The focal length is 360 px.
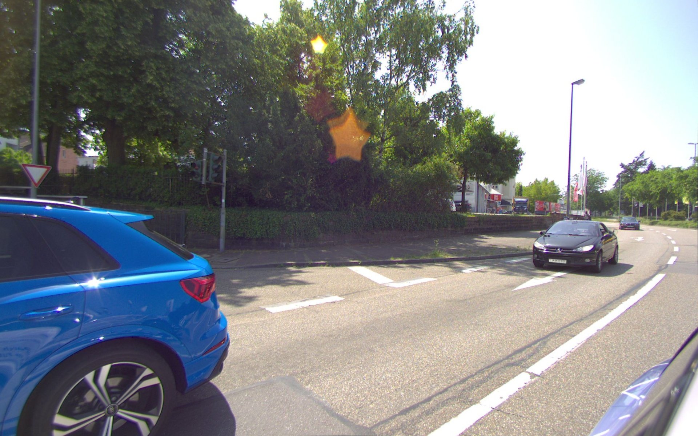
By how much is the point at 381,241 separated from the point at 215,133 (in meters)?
8.25

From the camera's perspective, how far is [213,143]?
498 inches

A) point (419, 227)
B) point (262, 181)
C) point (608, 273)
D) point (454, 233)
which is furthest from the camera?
point (454, 233)

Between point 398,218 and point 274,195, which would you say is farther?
point 398,218

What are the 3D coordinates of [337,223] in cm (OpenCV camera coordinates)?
(-30, 37, 1471)

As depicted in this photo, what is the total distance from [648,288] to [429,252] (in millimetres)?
6265

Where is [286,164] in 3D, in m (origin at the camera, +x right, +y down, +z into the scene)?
(-2.23, -1.82, 13.91)

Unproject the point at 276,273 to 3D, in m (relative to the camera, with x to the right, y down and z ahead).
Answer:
(-1.71, 1.44, 9.08)

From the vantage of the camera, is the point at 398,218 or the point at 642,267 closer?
the point at 642,267

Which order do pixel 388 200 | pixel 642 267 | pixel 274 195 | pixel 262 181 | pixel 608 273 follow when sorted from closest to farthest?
pixel 608 273, pixel 642 267, pixel 262 181, pixel 274 195, pixel 388 200

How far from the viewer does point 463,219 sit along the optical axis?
21443 millimetres

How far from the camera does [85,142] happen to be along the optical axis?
994 inches

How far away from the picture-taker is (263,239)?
43.8ft

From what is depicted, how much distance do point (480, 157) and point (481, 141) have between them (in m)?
1.80

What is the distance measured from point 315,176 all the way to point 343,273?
6815mm

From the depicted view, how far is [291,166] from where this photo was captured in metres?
14.0

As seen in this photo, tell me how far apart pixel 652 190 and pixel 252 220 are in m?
68.6

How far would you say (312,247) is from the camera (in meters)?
13.6

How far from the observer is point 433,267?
33.2 feet

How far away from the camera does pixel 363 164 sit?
14520 millimetres

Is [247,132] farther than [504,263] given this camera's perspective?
Yes

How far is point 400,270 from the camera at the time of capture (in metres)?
9.69

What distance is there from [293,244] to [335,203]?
263 centimetres
